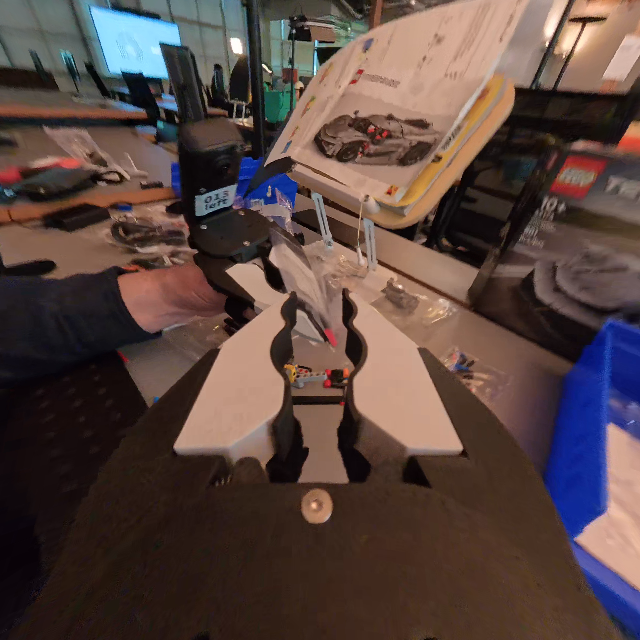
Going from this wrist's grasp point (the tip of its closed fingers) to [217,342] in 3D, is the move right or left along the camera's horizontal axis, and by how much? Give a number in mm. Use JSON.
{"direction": "left", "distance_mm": 148}

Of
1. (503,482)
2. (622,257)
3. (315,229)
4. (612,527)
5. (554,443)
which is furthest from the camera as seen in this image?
(315,229)

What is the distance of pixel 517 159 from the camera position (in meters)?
1.040

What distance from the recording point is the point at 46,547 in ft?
0.647

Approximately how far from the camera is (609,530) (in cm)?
24.1

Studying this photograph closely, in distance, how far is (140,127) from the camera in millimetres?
1571

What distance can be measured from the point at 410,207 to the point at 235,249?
24.4 centimetres

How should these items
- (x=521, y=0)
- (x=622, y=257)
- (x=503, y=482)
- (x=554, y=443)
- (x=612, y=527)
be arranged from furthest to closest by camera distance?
(x=521, y=0) → (x=622, y=257) → (x=554, y=443) → (x=612, y=527) → (x=503, y=482)

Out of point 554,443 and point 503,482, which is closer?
point 503,482

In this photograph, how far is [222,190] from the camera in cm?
23.0

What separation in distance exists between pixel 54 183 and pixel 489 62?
886 mm

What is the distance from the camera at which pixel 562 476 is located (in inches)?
9.73

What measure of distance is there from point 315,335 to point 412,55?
52.2 cm

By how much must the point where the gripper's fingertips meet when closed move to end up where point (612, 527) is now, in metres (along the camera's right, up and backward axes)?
(0.264, -0.202, -0.090)

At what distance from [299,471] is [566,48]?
18.902 ft

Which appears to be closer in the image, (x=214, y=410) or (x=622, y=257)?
(x=214, y=410)

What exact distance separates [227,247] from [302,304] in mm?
85

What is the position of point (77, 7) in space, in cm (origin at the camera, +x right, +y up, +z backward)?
(-393.0, 506.5, -435.2)

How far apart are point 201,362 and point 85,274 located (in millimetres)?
300

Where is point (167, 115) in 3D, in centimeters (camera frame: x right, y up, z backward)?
(-222.3, 298.8, -392.3)

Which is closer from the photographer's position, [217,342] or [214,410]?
[214,410]

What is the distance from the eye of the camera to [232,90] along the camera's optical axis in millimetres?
2772

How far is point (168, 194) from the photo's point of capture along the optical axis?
789mm

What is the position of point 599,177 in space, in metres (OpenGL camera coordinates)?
(0.338, 0.172, -0.324)

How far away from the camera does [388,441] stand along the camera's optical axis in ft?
0.215

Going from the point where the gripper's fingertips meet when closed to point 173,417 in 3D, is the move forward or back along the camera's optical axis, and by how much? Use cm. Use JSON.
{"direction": "back", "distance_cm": 8.3}

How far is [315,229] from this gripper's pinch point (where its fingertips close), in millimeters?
631
